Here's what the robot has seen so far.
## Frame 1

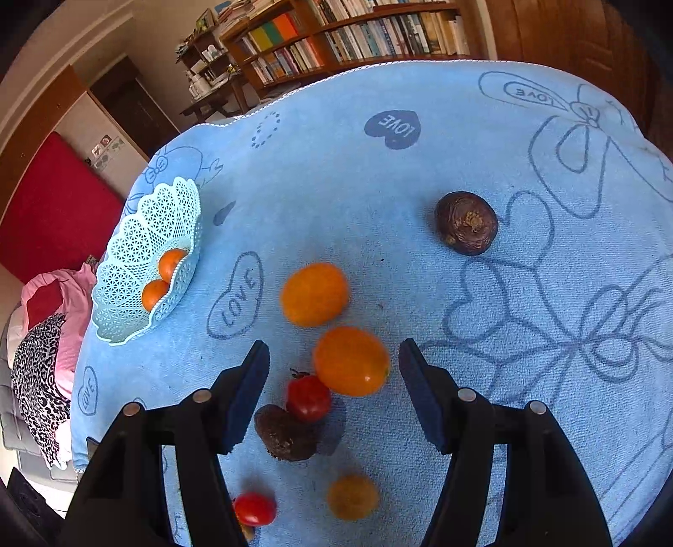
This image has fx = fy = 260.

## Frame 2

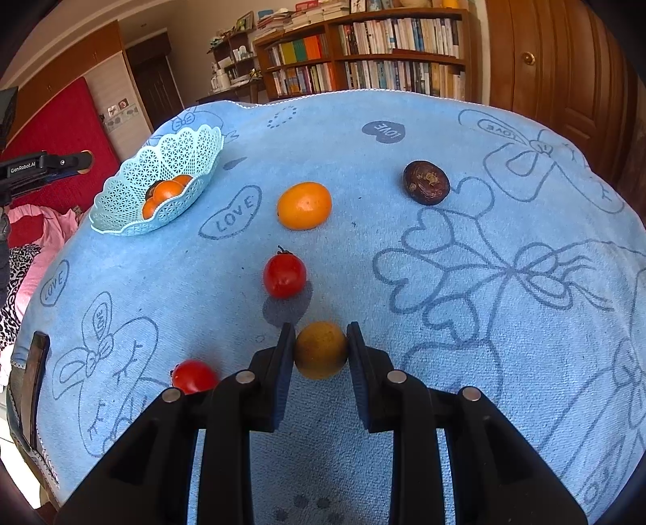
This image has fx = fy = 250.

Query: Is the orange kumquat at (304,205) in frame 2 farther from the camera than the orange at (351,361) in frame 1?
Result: Yes
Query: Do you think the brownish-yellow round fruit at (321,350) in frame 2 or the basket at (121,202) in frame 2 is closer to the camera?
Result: The brownish-yellow round fruit
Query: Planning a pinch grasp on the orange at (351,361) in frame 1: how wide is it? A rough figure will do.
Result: 4 cm
